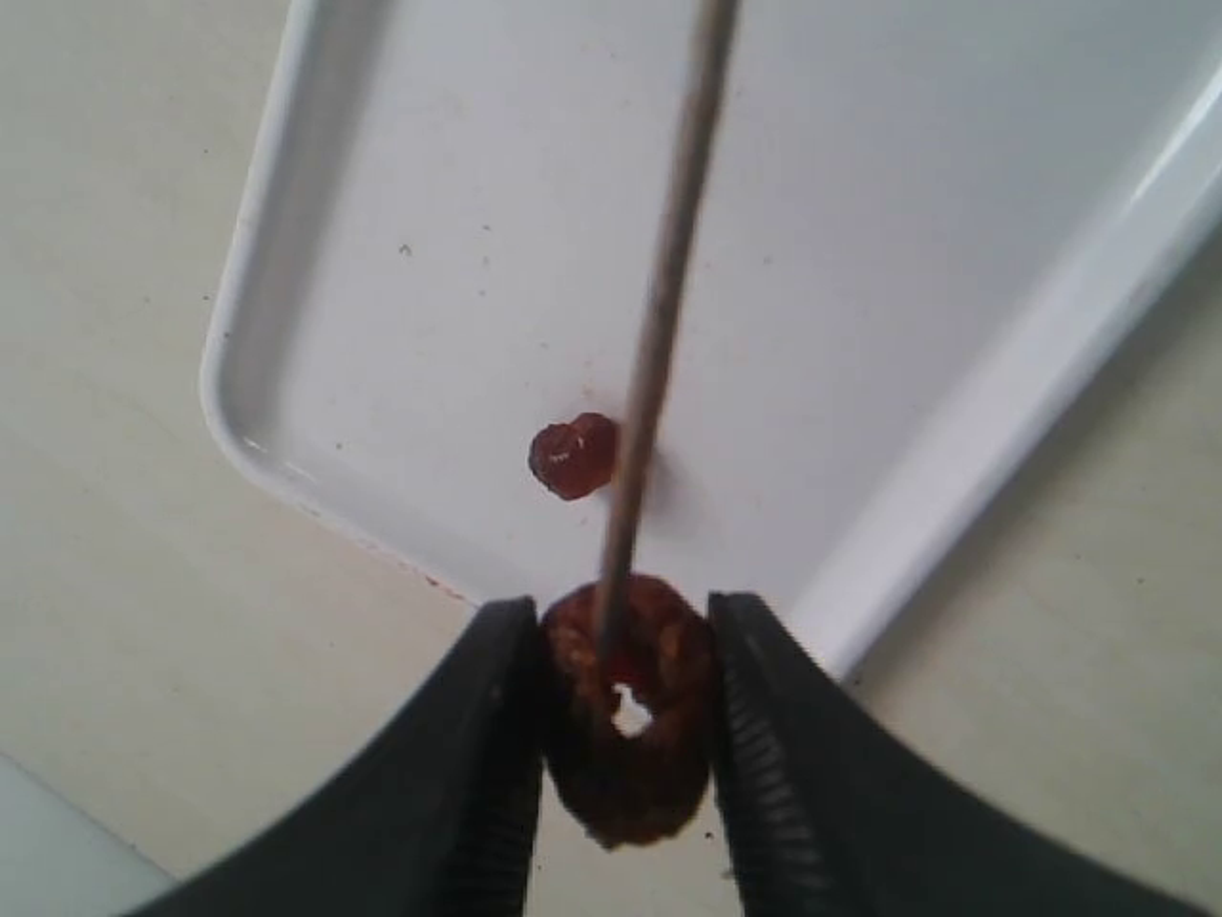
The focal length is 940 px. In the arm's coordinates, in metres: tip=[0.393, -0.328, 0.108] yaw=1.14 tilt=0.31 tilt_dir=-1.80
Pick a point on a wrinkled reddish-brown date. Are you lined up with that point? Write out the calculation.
Wrinkled reddish-brown date: pixel (634, 791)
Spot straight below the gripper: (621, 666)
Gap right in the image ≈ 0.007 m
Gap up in the image ≈ -0.001 m
Image right, in the arm's axes = (cos(yaw), sin(yaw)) = (cos(1.14), sin(1.14)) = (0.418, 0.909)
Image up, in the arm's axes = (-sin(yaw), cos(yaw)) = (-0.909, 0.418)
Move = gap right * image right + gap up * image up = 0.007 * (0.418, 0.909) + (-0.001) * (-0.909, 0.418) = (0.004, 0.006) m
New position = tip + move = (0.393, -0.328) + (0.004, 0.006) = (0.397, -0.322) m
Length of the move = sqrt(0.004^2 + 0.006^2) = 0.007 m
Lined up (within 0.02 m)? 0.007 < 0.02, so yes
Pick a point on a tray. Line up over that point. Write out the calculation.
Tray: pixel (961, 190)
Spot straight below the gripper: (621, 666)
Gap right in the image ≈ 0.037 m
Gap up in the image ≈ 0.040 m
Image right, in the arm's axes = (cos(yaw), sin(yaw)) = (cos(1.14), sin(1.14)) = (0.418, 0.909)
Image up, in the arm's axes = (-sin(yaw), cos(yaw)) = (-0.909, 0.418)
Move = gap right * image right + gap up * image up = 0.037 * (0.418, 0.909) + 0.040 * (-0.909, 0.418) = (-0.021, 0.050) m
New position = tip + move = (0.393, -0.328) + (-0.021, 0.050) = (0.372, -0.278) m
Length of the move = sqrt((-0.021)^2 + 0.050^2) = 0.054 m
Lined up already (within 0.02 m)? 0.054 >= 0.02, so no
